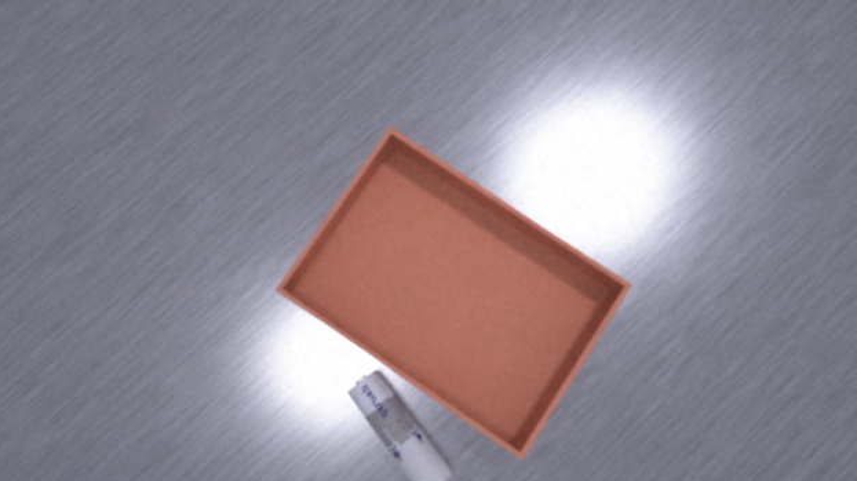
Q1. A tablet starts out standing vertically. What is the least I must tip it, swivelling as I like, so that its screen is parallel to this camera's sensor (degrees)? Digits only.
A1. 81

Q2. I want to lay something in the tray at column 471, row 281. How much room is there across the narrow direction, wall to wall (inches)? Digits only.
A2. 4

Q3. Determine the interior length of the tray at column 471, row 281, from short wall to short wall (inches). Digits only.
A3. 6

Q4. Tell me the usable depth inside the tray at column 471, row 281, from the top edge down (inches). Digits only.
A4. 1

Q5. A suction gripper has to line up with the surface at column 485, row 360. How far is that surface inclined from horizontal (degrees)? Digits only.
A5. 0

